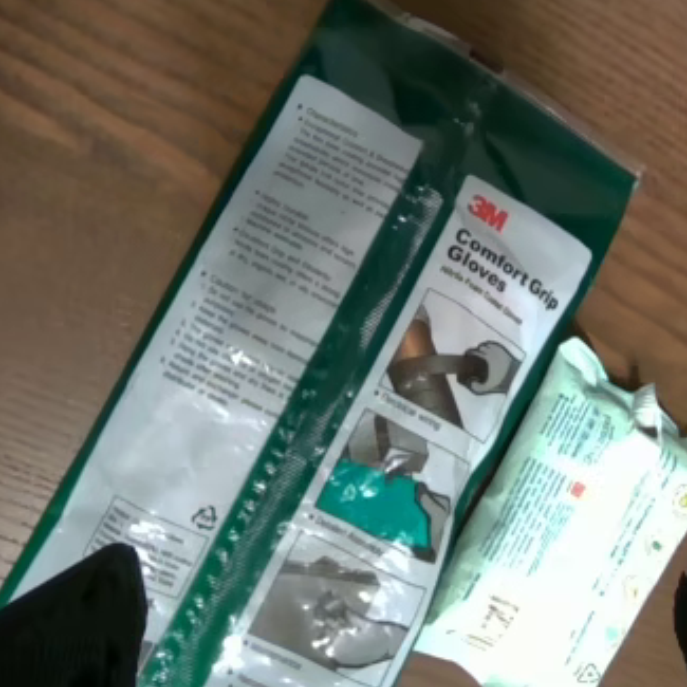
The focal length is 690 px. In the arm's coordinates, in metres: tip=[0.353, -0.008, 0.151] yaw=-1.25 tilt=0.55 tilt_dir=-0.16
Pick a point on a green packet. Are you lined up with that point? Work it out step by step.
Green packet: at (286, 459)
Spot straight below the gripper: (287, 447)
Gap right in the image ≈ 0.000 m
Gap up in the image ≈ -0.004 m
Image right, in the arm's axes = (cos(yaw), sin(yaw)) = (cos(-1.25), sin(-1.25)) = (0.315, -0.949)
Image up, in the arm's axes = (-sin(yaw), cos(yaw)) = (0.949, 0.315)
Move = gap right × image right + gap up × image up = 0.000 × (0.315, -0.949) + (-0.004) × (0.949, 0.315) = (-0.004, -0.001) m
Target = tip + move = (0.353, -0.008) + (-0.004, -0.001) = (0.349, -0.009) m
Distance to move = √((-0.004)² + (-0.001)²) = 0.004 m
Lined up (within 0.02 m)? 0.004 < 0.02, so yes
